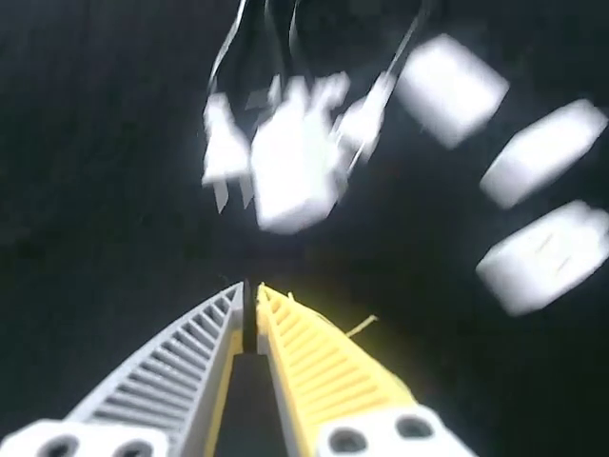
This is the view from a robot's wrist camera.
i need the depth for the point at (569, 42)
Approx. 24.2 cm.
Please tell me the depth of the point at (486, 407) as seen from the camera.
Approx. 17.6 cm.
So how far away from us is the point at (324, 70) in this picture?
Approx. 22.3 cm.
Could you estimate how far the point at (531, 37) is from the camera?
Approx. 24.1 cm.
